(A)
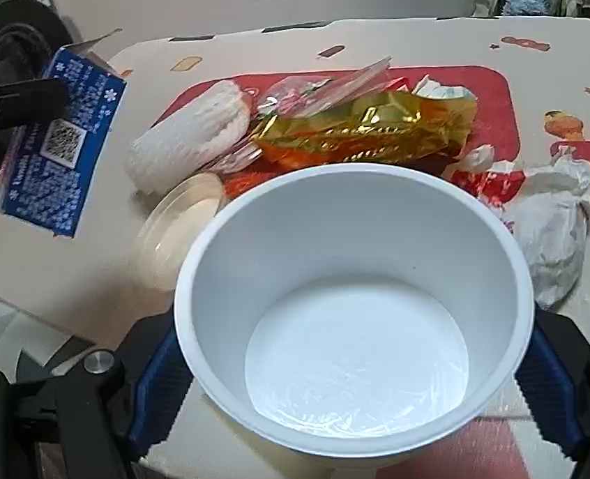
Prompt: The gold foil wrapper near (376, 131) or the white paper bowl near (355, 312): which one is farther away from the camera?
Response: the gold foil wrapper

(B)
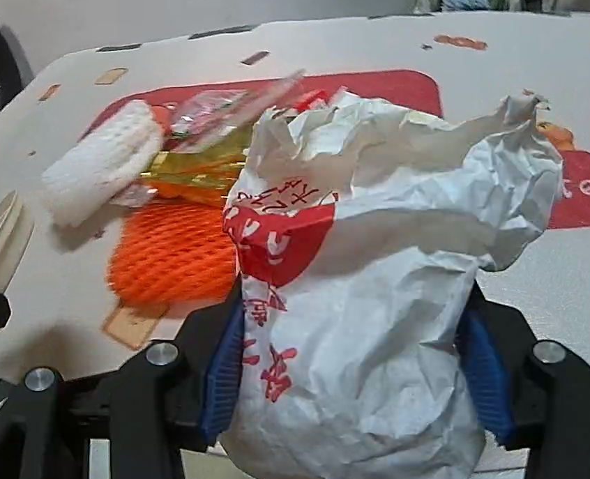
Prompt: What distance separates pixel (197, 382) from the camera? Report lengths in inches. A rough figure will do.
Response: around 3 inches

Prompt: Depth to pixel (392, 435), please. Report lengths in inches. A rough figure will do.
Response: around 3 inches

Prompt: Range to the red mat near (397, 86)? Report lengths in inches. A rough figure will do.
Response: around 15 inches

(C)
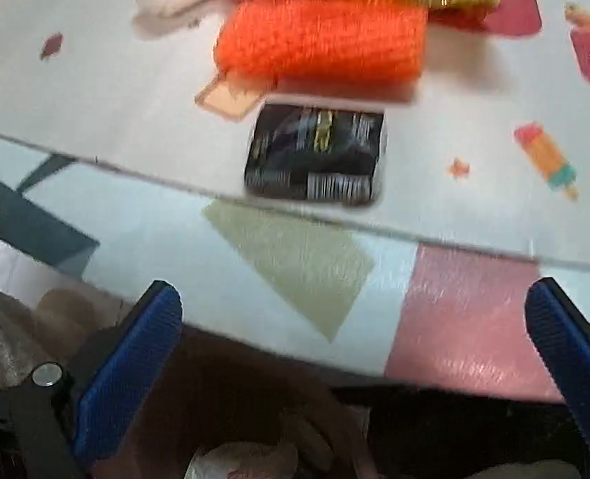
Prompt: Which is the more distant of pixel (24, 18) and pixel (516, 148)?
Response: pixel (24, 18)

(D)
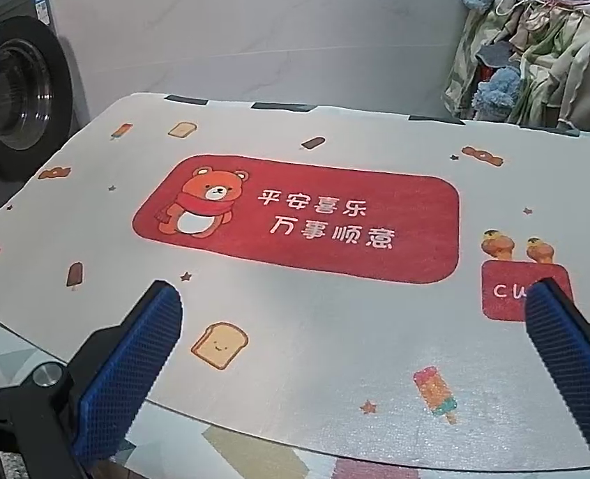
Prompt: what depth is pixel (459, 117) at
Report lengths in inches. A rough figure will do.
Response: around 46 inches

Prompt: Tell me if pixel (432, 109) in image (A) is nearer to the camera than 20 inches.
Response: yes

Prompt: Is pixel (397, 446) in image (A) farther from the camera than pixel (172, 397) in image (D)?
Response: no

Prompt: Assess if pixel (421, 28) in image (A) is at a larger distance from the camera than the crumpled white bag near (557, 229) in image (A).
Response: yes

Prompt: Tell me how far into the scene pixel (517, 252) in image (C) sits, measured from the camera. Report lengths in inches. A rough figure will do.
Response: around 7 inches

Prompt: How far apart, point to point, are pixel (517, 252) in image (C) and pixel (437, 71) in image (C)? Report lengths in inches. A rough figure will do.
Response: around 5 inches

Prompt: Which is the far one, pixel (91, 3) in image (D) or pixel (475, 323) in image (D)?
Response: pixel (91, 3) in image (D)

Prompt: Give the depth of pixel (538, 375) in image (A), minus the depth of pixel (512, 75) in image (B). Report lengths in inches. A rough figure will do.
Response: -11 inches

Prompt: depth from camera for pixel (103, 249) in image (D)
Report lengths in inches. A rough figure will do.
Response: around 19 inches

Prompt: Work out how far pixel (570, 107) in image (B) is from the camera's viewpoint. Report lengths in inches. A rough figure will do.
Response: around 12 inches

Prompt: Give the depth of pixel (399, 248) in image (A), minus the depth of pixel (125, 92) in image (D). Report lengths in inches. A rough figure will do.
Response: -49 inches

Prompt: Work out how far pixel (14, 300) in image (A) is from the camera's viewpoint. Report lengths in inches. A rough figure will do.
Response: around 13 inches

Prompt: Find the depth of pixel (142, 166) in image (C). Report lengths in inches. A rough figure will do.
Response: around 9 inches

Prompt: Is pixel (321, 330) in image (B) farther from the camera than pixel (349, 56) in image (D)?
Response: no

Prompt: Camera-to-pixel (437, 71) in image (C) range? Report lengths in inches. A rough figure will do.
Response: around 10 inches

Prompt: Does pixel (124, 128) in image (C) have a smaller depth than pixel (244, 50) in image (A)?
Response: yes

